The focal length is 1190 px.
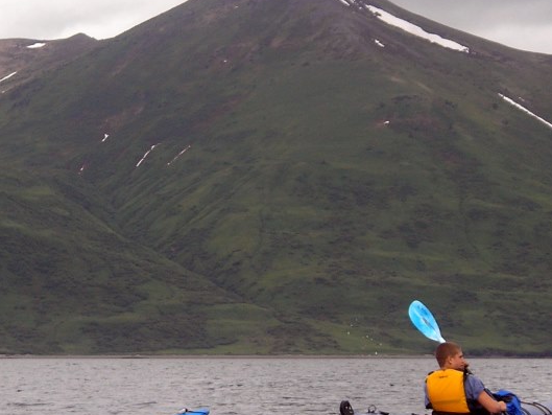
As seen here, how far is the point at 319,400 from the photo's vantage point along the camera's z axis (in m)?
57.0

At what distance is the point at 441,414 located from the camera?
29518 mm

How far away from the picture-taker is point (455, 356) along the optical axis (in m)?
28.4

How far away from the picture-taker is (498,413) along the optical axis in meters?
29.6

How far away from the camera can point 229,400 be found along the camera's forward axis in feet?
188

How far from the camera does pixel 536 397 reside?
61433 millimetres

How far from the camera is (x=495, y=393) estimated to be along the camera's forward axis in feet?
104

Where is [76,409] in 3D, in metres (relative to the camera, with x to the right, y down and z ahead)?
(-8.05, 8.15, 47.53)

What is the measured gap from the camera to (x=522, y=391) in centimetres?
6988

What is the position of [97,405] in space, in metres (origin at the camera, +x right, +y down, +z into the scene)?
(-7.82, 8.66, 51.64)

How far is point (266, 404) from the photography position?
176ft
